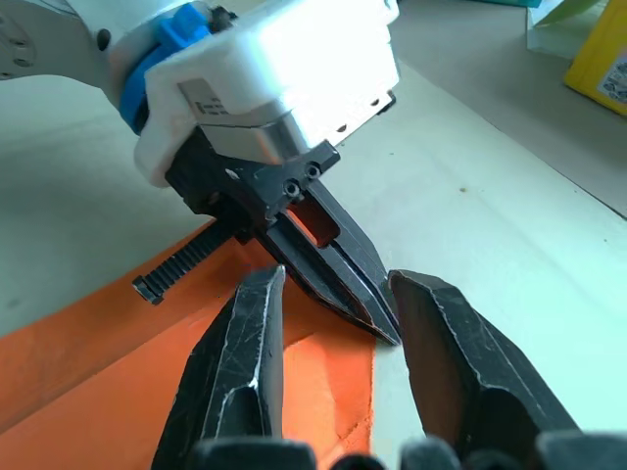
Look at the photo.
proximity winner the spot at pixel (364, 387) vs the spot at pixel (269, 123): spot at pixel (269, 123)
camera-to-spot at pixel (548, 134) distance (centimetres): 25.8
the spot at pixel (150, 37) or the spot at pixel (247, 148) farther away: spot at pixel (150, 37)
the spot at pixel (577, 186) range from camera (centimetres): 22.8
distance from camera to the spot at pixel (380, 286) (centimetres): 15.9
Distance (the spot at pixel (247, 148), the spot at pixel (577, 186)) (centimetres): 21.8
